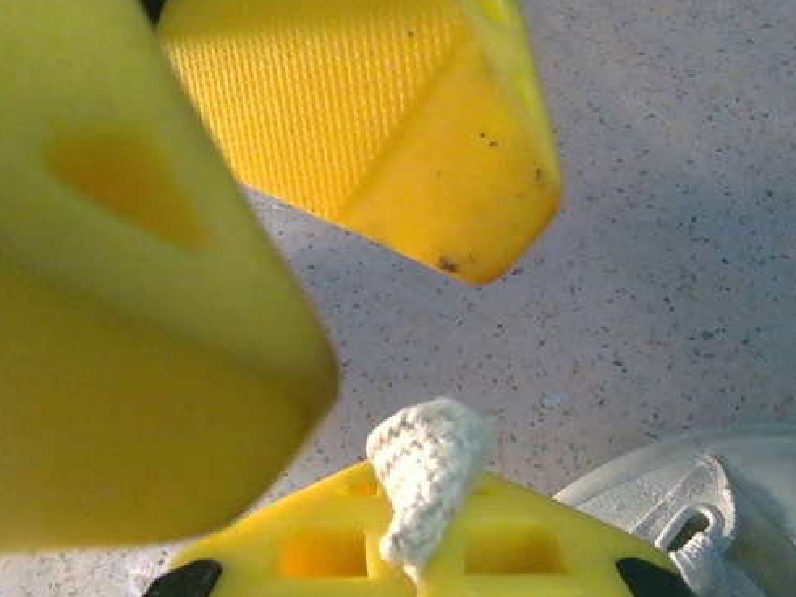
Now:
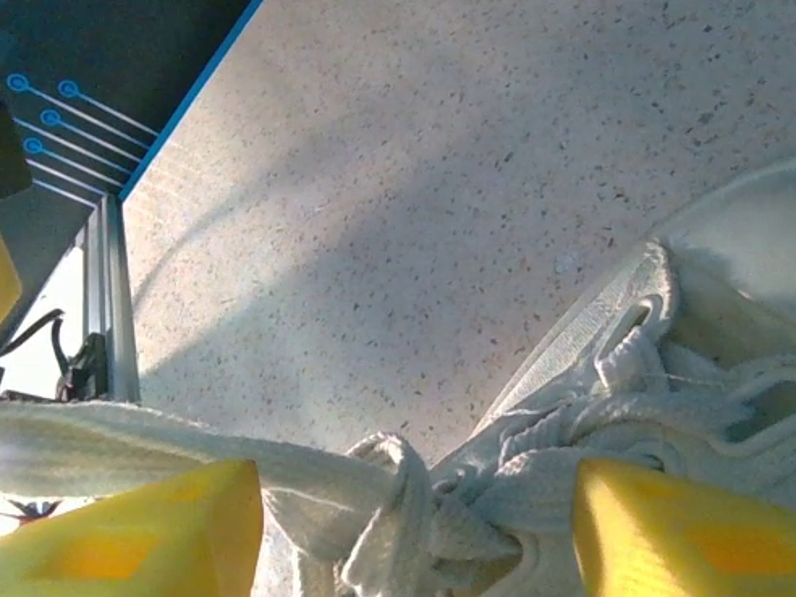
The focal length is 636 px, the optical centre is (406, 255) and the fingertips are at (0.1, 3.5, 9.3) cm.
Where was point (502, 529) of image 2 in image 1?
out of view
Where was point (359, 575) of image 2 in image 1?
out of view
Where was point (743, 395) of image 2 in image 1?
out of view
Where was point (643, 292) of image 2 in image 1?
[698, 498]
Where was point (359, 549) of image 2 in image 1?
out of view
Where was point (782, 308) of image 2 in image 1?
out of view
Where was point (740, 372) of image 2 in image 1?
out of view
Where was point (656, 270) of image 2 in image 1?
[713, 484]
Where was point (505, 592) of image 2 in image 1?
out of view
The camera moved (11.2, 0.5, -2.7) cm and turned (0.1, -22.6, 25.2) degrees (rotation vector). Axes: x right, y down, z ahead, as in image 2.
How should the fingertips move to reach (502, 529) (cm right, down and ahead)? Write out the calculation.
Same point in image 1: out of view, so can't triangulate
Estimated depth ≈ 12.9 cm
Right of the camera = (x − centre x) × depth / focal length = (502 − 406) × 12.9 / 636 = 1.9 cm
Down from the camera = (y − centre y) × depth / focal length = (529 − 255) × 12.9 / 636 = 5.6 cm
From the fingertips = (right, down, depth) − fingertips = (1.9, 5.6, 12.9) − (0.1, 3.5, 9.3) = (1.8, 2.1, 3.6) cm
Between the fingers? no
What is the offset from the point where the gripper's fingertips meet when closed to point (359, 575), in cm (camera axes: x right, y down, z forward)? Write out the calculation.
Same point in image 1: out of view, so can't triangulate
Estimated depth ≈ 11.9 cm
Right of the camera = (x − centre x) × depth / focal length = (359 − 406) × 11.9 / 636 = -0.9 cm
Down from the camera = (y − centre y) × depth / focal length = (575 − 255) × 11.9 / 636 = 6.0 cm
From the fingertips = (right, down, depth) − fingertips = (-0.9, 6.0, 11.9) − (0.1, 3.5, 9.3) = (-1.0, 2.5, 2.6) cm
Between the fingers? no
